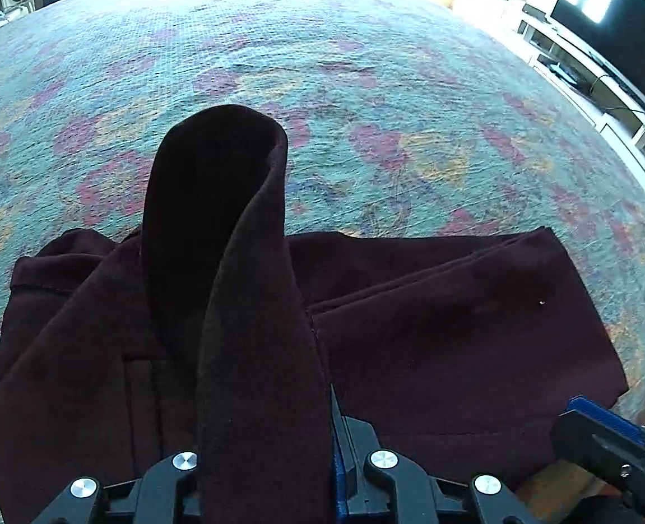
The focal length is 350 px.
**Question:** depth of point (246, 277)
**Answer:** 93 mm

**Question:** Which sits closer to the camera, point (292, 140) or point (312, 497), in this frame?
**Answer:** point (312, 497)

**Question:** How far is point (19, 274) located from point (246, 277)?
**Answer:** 168 mm

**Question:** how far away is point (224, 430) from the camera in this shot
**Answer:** 70 mm

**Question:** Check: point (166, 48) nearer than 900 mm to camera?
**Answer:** yes

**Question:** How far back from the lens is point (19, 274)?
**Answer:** 146 mm

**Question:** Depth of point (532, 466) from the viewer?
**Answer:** 143 mm

